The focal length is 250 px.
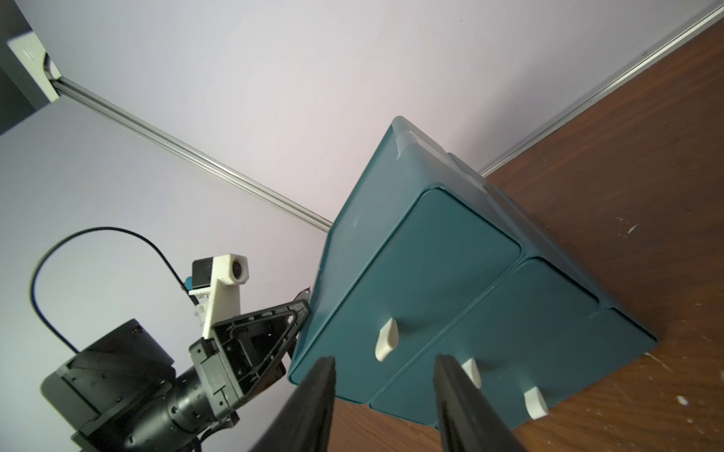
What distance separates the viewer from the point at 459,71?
0.38 meters

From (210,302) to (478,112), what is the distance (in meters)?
0.45

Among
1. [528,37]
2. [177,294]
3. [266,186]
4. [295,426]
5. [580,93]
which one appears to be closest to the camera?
[295,426]

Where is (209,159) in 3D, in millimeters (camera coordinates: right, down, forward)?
(-493, -195, 778)

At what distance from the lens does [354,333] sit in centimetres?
17.6

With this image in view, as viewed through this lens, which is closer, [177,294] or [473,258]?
[473,258]

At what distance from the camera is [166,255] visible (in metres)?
0.68

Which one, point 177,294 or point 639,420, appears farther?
point 177,294

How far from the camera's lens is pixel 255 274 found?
2.492ft

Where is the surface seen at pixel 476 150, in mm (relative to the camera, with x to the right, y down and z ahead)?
(201, -135, 480)

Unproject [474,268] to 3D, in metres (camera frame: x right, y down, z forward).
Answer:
(0.062, 0.023, 0.151)

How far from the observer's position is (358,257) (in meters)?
0.18

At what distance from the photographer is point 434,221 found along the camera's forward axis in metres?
0.14

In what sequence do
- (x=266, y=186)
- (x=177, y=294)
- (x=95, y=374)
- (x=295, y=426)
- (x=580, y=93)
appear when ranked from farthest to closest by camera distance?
(x=266, y=186)
(x=177, y=294)
(x=580, y=93)
(x=95, y=374)
(x=295, y=426)

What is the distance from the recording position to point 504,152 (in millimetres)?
466

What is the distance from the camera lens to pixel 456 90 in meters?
0.41

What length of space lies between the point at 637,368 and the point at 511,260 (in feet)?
0.52

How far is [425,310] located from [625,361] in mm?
165

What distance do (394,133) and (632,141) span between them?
258 millimetres

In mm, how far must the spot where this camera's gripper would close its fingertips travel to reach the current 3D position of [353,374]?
118

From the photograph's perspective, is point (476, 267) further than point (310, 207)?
No

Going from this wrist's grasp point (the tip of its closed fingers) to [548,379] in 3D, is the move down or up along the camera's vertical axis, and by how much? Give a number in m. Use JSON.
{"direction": "down", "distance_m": 0.063}

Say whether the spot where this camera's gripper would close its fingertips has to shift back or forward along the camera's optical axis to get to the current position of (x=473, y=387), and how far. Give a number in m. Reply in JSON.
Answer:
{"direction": "back", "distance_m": 0.019}

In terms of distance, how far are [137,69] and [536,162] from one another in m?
0.85

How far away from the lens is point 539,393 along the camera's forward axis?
20.6cm

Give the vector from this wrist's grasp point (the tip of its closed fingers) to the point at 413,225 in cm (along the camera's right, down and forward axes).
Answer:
(1.9, -5.2, 4.4)

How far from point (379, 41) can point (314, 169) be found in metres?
0.36
